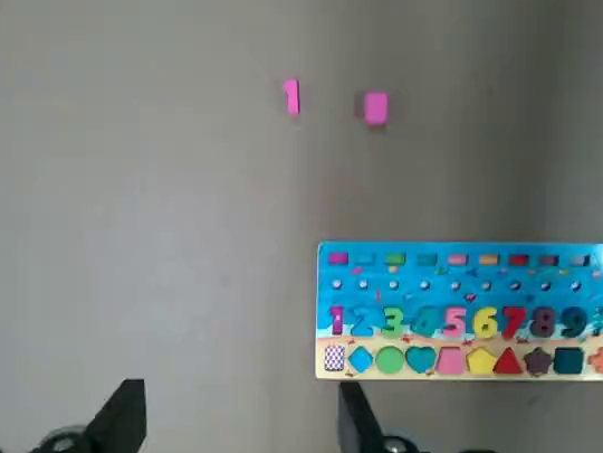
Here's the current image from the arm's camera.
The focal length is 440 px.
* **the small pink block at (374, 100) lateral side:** right
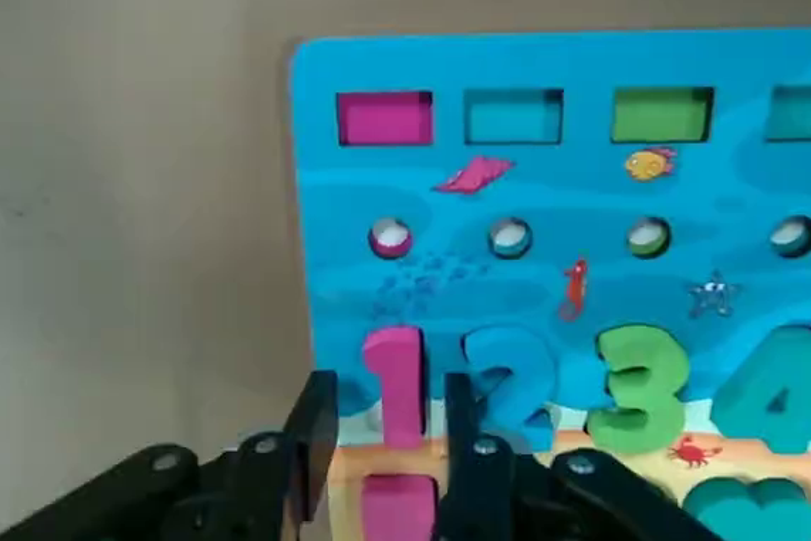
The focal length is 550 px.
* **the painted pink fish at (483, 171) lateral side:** right
